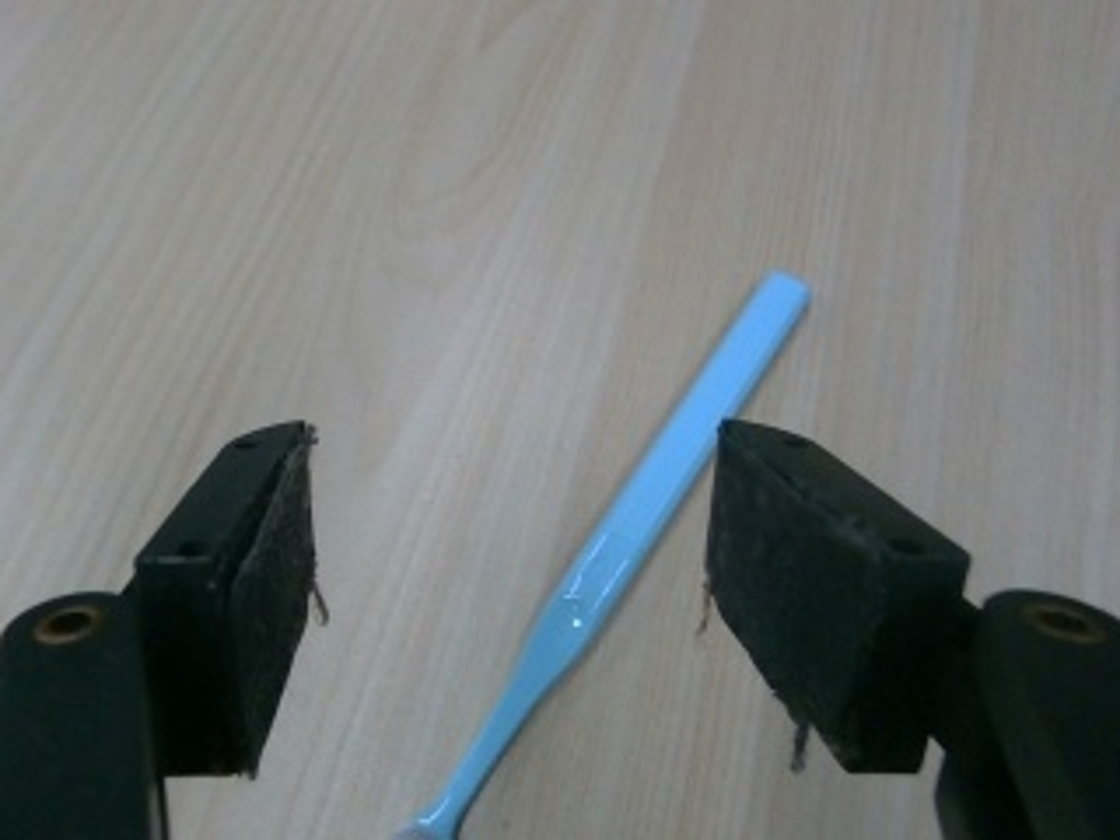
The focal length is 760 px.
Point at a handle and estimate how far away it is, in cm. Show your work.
Pixel: (663, 481)
Endpoints: (581, 548), (628, 579)
Span in the image = √((628 − 581)² + (579 − 548)²) = 56 px
Real span ≈ 1.3 cm
Distance from the camera = focal length × real span / span in the image = 760 × 1.3 / 56 = 17.6 cm
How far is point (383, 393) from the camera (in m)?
0.210
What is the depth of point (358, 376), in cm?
21.4
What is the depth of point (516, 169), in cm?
23.5
